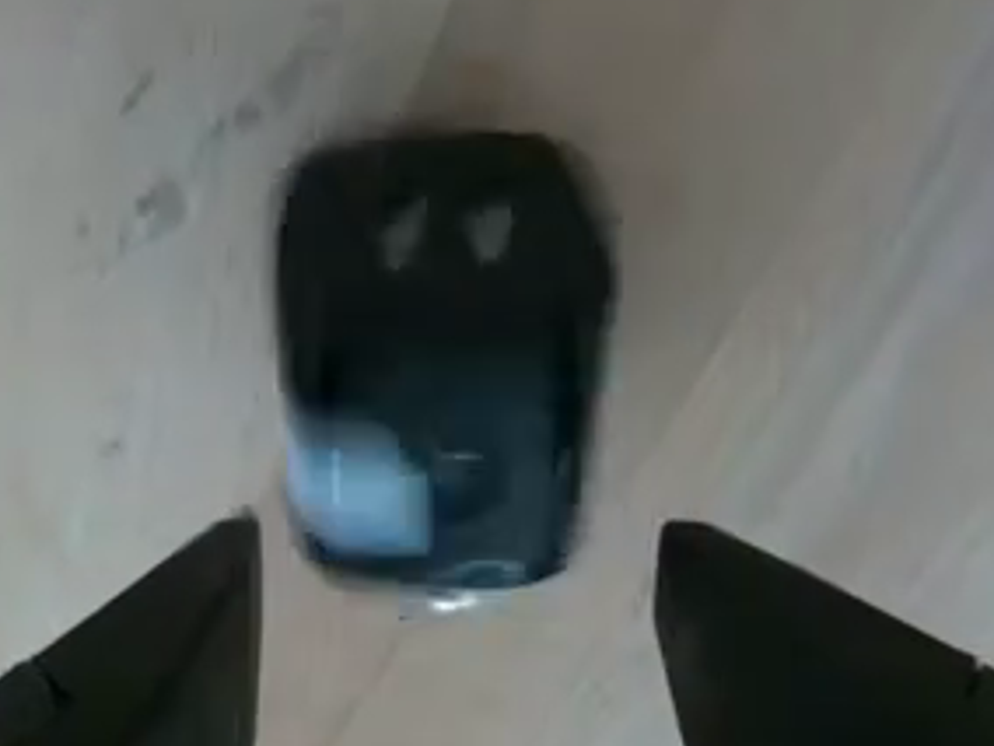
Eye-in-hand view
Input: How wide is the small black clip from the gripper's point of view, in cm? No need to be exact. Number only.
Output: 3
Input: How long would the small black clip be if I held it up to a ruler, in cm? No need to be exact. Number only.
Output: 5
